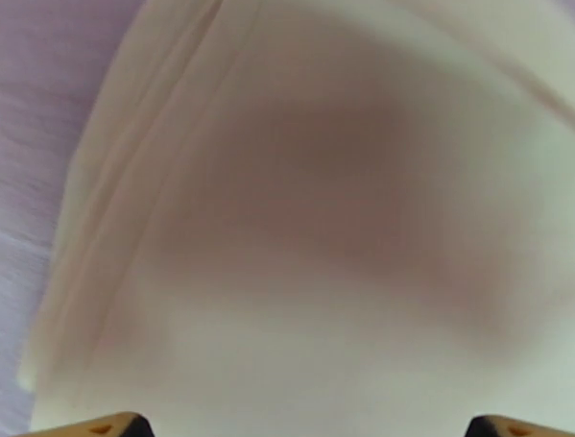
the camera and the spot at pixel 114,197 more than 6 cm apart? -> yes
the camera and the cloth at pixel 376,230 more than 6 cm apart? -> yes
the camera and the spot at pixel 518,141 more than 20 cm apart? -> no
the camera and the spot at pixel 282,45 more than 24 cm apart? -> no
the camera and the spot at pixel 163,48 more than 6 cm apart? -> yes
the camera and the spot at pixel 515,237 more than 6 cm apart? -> yes
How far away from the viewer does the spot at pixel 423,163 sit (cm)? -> ~14.1 cm
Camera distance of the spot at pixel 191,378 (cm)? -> ~13.5 cm
